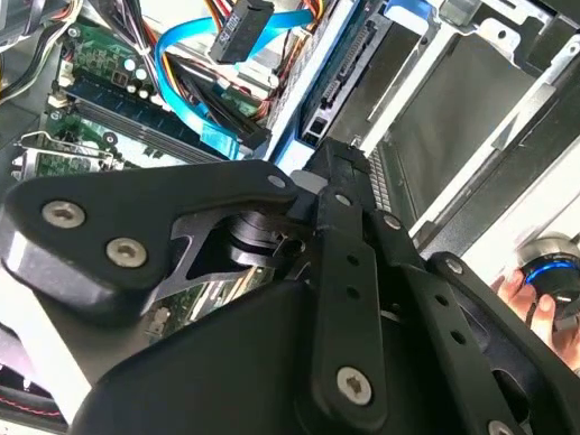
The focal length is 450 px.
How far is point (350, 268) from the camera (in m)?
0.089
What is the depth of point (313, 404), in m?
0.060
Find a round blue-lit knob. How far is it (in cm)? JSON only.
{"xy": [549, 272], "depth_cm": 41.0}
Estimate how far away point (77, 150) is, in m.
0.356
